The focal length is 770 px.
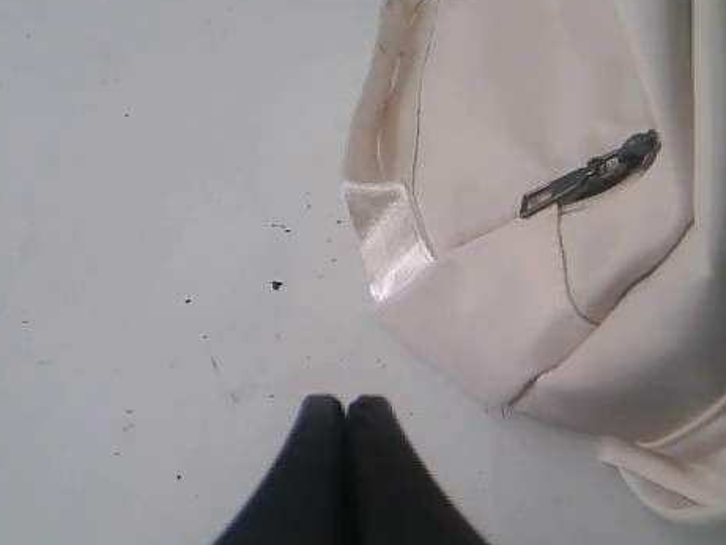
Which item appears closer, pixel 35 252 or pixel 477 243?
pixel 477 243

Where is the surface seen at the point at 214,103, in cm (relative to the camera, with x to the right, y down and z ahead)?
(-7.0, -8.0, 36.2)

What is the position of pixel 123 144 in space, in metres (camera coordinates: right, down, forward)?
(-0.109, -0.059, 0.349)

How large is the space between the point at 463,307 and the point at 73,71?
263mm

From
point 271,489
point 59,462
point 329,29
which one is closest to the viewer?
point 271,489

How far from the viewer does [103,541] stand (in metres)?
0.240

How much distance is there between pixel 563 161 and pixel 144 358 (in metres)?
0.159

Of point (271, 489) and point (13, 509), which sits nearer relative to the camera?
point (271, 489)

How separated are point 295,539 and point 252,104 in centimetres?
30.2

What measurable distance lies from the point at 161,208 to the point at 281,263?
62 mm

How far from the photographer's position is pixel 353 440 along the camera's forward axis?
10.0 centimetres

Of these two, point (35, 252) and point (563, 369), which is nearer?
point (563, 369)

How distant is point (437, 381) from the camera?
10.11 inches

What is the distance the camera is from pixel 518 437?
24.2cm

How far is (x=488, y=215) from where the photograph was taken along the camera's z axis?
24.1 cm

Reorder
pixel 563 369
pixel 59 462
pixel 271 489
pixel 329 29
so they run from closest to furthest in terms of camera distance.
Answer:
pixel 271 489
pixel 563 369
pixel 59 462
pixel 329 29

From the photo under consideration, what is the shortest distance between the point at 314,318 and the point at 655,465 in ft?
0.399

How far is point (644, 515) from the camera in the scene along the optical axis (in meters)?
0.224

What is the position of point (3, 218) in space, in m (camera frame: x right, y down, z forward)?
(-0.155, -0.023, 0.331)

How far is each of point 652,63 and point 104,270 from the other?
0.729 feet

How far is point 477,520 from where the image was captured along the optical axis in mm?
229

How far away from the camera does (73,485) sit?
0.252m

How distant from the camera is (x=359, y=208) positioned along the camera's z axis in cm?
29.3
